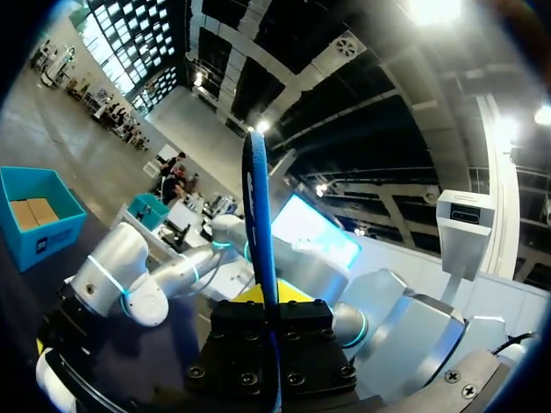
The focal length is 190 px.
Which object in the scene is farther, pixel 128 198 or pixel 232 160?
pixel 232 160

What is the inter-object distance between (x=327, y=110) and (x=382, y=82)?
199.2 centimetres

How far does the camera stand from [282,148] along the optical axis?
772.3 cm

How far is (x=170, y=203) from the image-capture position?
406.9 cm

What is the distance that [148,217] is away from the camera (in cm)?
121.0

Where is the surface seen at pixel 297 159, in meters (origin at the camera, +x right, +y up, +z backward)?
(0.947, 2.005, -7.649)

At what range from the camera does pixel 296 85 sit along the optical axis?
15.545ft

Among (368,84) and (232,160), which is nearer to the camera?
(368,84)

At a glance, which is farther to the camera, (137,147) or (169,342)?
(137,147)

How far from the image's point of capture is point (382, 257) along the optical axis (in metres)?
2.558

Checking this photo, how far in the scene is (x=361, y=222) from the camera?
7549 mm

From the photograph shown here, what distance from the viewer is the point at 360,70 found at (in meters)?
3.260

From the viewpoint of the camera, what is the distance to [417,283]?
1.689m

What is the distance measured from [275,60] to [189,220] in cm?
502.7

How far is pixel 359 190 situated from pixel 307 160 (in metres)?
2.392

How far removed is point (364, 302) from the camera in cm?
45.3

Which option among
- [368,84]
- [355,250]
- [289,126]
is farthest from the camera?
[289,126]

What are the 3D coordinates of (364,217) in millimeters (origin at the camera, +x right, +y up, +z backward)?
(3785, -466, -7248)

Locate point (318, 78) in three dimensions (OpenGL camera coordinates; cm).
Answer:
(117.3, 351.8, -411.5)

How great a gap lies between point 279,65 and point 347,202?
231.56 inches

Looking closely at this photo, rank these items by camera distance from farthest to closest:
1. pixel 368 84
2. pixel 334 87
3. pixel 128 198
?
1. pixel 334 87
2. pixel 368 84
3. pixel 128 198

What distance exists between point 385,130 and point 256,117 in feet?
16.514

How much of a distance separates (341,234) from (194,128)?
25.400 feet
